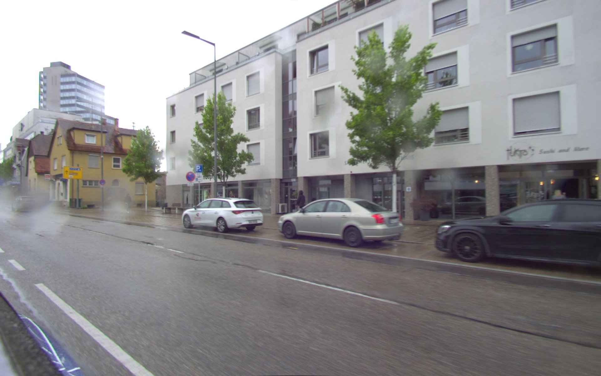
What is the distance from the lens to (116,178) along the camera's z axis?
40359 millimetres

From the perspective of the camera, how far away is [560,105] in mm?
13877

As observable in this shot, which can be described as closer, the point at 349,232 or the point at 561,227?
the point at 561,227

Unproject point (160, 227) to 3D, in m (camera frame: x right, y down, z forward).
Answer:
(-6.84, 2.01, 15.80)

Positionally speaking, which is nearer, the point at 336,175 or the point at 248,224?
the point at 248,224

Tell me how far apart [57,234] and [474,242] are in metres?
14.4

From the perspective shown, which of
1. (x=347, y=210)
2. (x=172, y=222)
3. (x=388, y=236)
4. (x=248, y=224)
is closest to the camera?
(x=388, y=236)

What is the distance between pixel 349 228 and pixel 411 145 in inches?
269

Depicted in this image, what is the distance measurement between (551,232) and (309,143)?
58.7 ft

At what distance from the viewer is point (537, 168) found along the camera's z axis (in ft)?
50.1

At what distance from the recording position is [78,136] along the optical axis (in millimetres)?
37745

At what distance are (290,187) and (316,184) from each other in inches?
108

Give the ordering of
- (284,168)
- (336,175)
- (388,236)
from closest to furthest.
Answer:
(388,236), (336,175), (284,168)

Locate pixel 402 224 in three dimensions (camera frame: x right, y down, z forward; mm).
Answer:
(3312, 1133, 9715)

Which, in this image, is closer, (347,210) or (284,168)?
(347,210)

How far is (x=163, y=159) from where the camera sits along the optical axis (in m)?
31.2

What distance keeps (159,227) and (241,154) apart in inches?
333

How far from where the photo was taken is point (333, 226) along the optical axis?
32.3 ft

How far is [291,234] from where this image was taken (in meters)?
11.2

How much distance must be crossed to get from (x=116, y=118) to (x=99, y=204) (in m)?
12.6

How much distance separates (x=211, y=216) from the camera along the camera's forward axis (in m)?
13.4

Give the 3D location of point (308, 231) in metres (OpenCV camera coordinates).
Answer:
(0.43, 1.47, 10.57)

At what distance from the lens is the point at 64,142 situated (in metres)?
38.0
